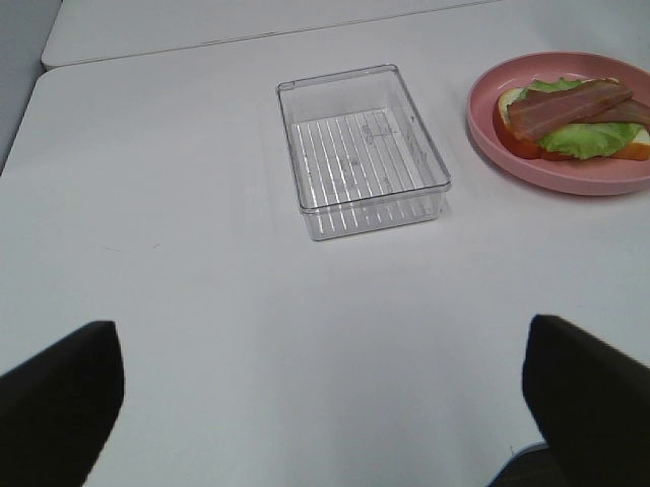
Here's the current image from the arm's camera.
What's the approach distance from the fingertips to the pink plate at (599,177)?
35.3 cm
Looking at the image, does the pink plate at (599,177) sit to the right of the end effector? Answer yes or no.
Yes
